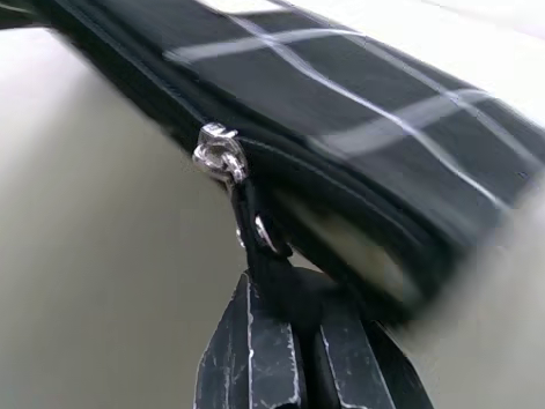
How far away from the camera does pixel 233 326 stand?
68 mm

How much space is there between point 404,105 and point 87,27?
74 millimetres

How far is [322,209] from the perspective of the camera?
7.6 cm

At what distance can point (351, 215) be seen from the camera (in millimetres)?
73

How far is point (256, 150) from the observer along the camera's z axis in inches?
3.06

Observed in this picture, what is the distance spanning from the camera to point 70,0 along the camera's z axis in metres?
0.10

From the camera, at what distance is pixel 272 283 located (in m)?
0.07

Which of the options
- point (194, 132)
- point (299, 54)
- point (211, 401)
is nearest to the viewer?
point (211, 401)

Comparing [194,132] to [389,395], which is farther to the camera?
[194,132]

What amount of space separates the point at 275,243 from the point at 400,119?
0.05 m

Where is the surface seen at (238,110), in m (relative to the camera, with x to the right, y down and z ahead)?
(-0.006, -0.017, 0.083)

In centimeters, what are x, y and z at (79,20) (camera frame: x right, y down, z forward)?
(-4.0, -3.8, 9.4)

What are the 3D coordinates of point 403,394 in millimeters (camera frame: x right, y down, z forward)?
(18, 26, 61)

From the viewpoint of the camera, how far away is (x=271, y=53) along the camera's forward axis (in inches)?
4.52

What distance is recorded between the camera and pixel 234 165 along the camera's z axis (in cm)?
7.6

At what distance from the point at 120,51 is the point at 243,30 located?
3.8cm

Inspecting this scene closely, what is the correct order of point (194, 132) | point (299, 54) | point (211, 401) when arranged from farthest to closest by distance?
point (299, 54), point (194, 132), point (211, 401)

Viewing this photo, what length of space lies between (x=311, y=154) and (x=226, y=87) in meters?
0.02

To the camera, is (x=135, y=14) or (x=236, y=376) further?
(x=135, y=14)

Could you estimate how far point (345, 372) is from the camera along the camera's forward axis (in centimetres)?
6.1

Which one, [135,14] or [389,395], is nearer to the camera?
[389,395]

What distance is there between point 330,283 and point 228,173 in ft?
0.08
